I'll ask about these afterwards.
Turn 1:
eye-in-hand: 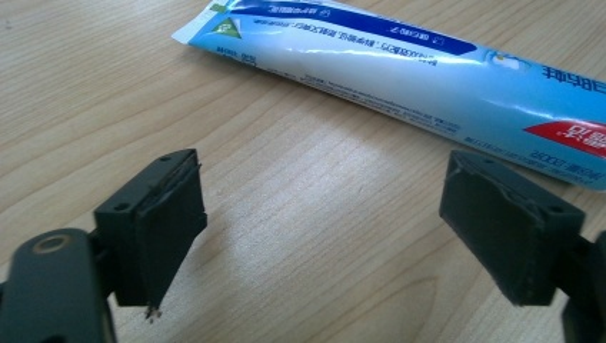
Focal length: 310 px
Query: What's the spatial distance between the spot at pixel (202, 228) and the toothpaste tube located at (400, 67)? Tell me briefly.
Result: Looks like 3.8 inches.
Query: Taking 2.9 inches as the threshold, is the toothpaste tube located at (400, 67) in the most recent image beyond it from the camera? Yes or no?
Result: yes
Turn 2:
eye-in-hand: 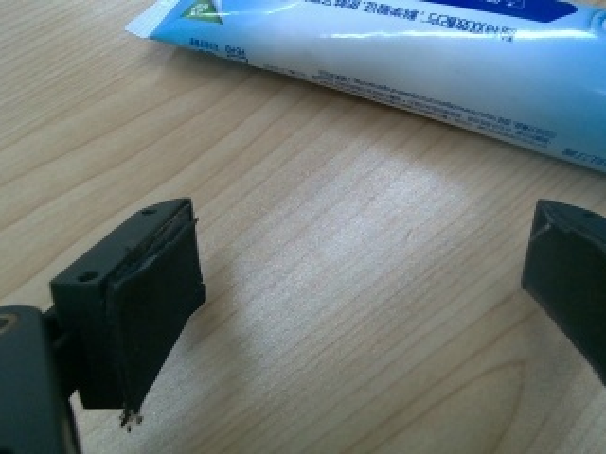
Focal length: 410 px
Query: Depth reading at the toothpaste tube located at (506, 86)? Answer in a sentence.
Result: It's roughly 3.9 inches from the lens.
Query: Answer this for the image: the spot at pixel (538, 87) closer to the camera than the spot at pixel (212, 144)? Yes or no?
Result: yes
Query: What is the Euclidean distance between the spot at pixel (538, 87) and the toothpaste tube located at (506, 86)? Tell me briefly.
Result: About 0.3 inches.
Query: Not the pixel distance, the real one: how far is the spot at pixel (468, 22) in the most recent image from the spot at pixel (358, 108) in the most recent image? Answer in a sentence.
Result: It comes to 1.6 inches.
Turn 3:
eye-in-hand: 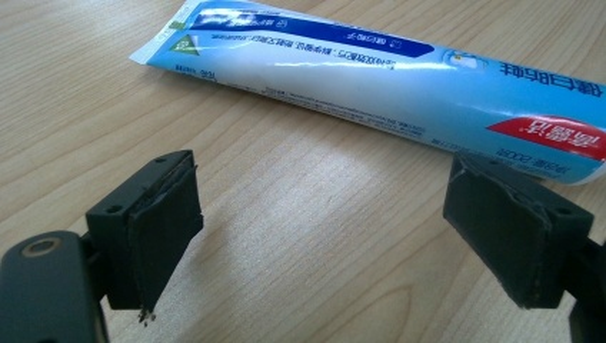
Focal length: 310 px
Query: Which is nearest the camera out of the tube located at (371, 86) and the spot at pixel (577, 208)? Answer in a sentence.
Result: The spot at pixel (577, 208) is closest.
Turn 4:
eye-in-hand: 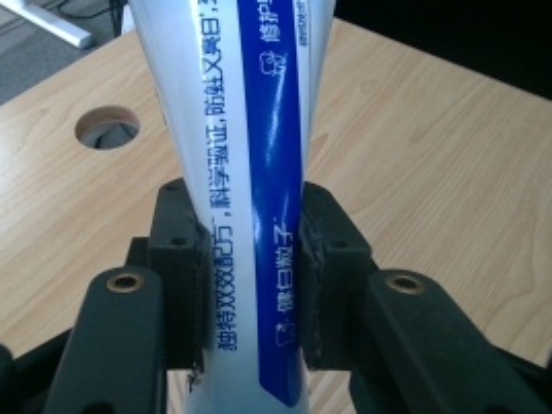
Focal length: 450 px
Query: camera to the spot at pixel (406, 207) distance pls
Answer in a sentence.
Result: I'd estimate 12.1 inches.
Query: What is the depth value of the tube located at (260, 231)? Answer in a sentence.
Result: I'd estimate 3.4 inches.
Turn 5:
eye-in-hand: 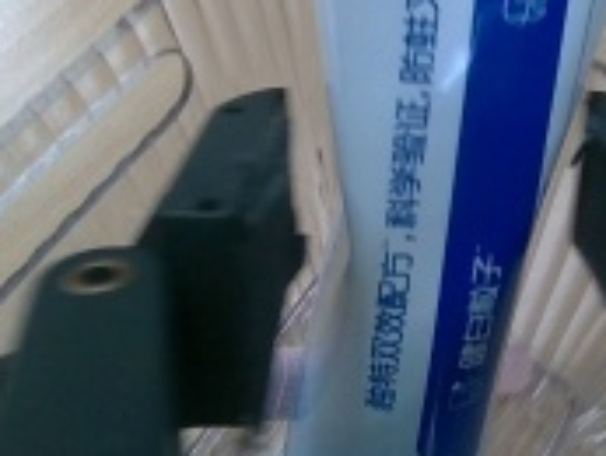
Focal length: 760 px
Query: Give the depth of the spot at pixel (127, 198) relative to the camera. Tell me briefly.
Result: Depth: 9.3 inches.
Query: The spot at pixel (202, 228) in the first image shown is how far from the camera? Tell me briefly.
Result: Roughly 4.4 inches.
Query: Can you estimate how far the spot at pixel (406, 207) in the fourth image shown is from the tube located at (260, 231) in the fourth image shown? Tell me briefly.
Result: About 9.3 inches apart.
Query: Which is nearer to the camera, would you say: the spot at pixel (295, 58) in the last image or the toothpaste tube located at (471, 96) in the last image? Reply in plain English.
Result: Should be the toothpaste tube located at (471, 96) in the last image.
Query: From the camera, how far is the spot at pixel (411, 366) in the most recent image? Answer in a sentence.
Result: It's 3.3 inches away.
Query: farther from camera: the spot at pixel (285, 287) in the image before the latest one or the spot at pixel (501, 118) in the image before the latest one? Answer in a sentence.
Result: I'd go with the spot at pixel (501, 118) in the image before the latest one.
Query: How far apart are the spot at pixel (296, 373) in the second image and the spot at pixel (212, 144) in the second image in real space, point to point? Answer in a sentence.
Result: It's about 2.8 inches.
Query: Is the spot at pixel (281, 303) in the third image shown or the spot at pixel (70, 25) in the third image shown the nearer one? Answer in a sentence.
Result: The spot at pixel (281, 303) in the third image shown is nearer.
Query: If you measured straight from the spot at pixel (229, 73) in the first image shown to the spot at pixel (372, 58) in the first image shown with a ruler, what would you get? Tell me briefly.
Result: Best guess: 2.6 inches.
